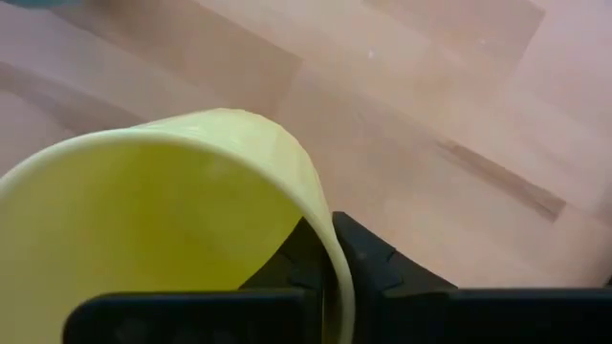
**Question:** Is the spot at pixel 461,74 at less than 50 centimetres from the camera? Write 1 for yes and 0 for no.
**Answer:** 1

**Question:** The spot at pixel 71,124 and the spot at pixel 279,322: distance? Round it.
**Answer:** 22 centimetres.

**Question:** Please report the distance between the lens and the spot at pixel 501,72. Round it.
**Answer:** 19 centimetres.

**Question:** Is the spot at pixel 279,322 out past 9 centimetres from the camera? Write 1 for yes and 0 for no.
**Answer:** 0

**Question:** how far away is the spot at pixel 71,124 from the camera in this shot
Round it.
**Answer:** 19 centimetres.

**Question:** Please report the distance between the lens and the spot at pixel 552,155. Round it.
**Answer:** 19 centimetres.

